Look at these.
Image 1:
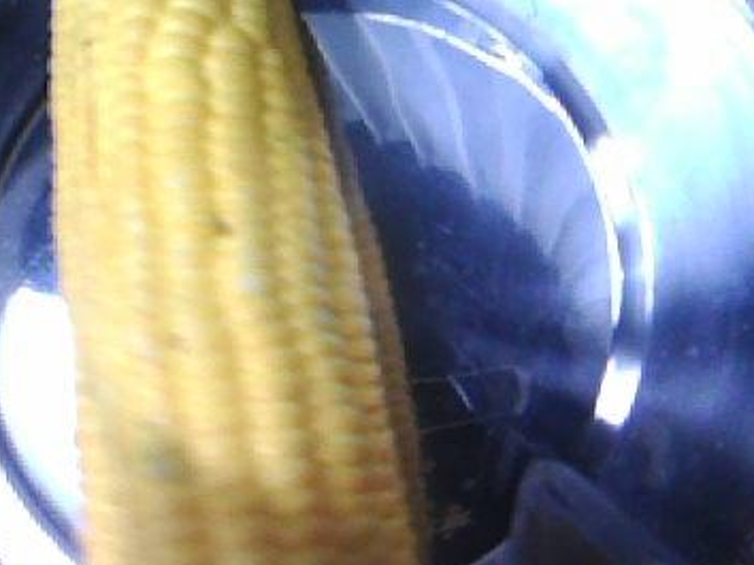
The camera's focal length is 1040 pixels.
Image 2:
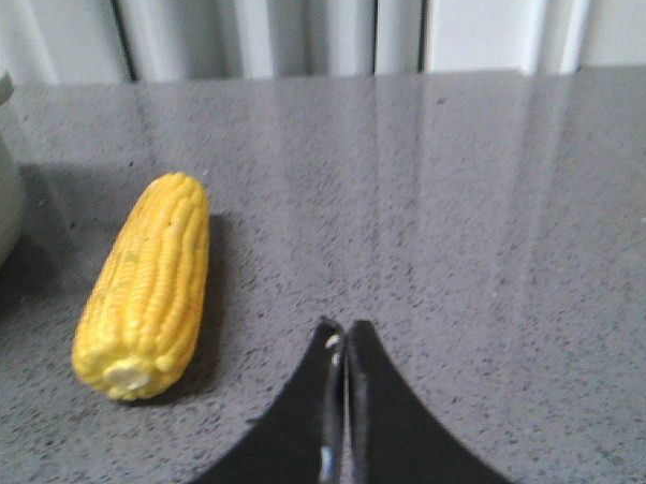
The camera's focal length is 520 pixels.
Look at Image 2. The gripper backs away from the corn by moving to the right.
